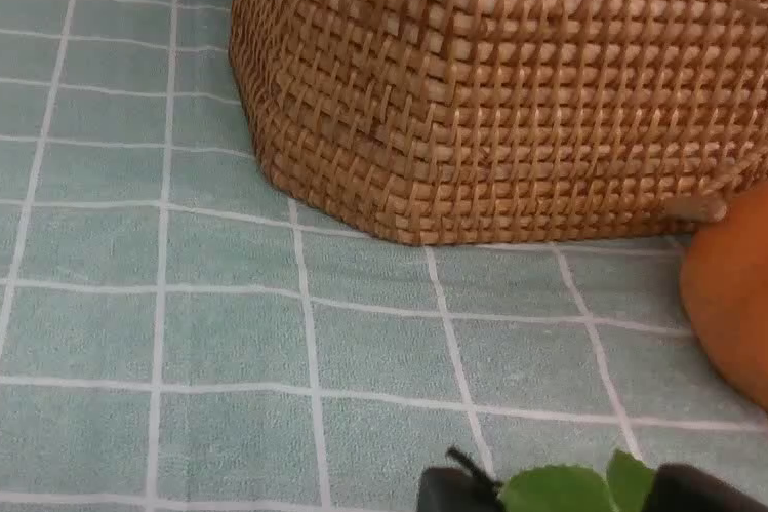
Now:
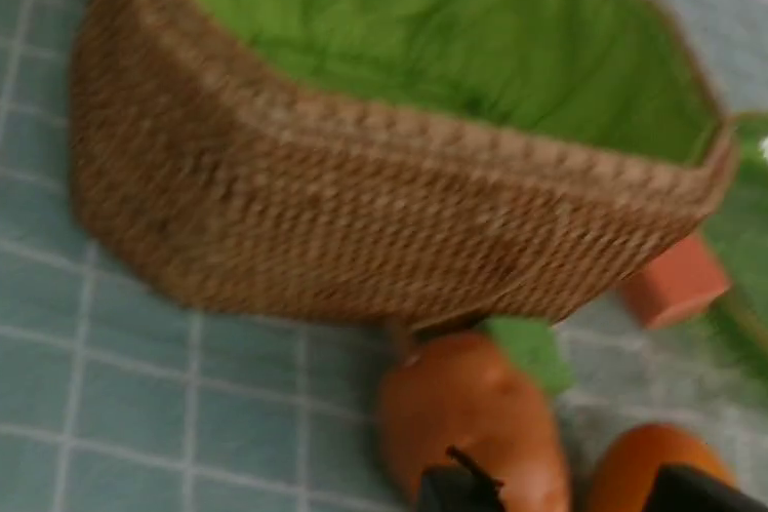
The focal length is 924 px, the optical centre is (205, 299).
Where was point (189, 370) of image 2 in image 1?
[437, 306]
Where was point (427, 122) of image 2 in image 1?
out of view
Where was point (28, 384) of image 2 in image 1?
[255, 342]
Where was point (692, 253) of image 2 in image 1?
out of view
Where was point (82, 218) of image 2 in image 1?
[277, 173]
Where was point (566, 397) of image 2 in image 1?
out of view
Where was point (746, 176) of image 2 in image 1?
out of view
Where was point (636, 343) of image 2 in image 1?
out of view
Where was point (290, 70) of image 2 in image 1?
hidden
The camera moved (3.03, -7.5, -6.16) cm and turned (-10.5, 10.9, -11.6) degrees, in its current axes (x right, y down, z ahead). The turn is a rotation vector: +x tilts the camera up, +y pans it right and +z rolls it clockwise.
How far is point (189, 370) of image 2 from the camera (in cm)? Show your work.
Match in image 1: (437, 306)
Lens distortion: small
With the camera's turn undone = (437, 306) rotated by (10.5, -10.9, 11.6) degrees = (270, 166)
Disparity in y = 166 - 370 = -204 px
Pixels from centre = 166 - 299 = -133 px
Depth = (focal length * move down - pixels from centre * move ahead) / disparity = (924 * (-7.5) - (-133) * (-6.16)) / (-204) = (-6930 - 819.28) / (-204) = -7749.28 / (-204) = 38.0 cm
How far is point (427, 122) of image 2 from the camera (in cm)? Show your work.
Match in image 1: out of view, so can't triangulate
Depth ≈ 32.0 cm
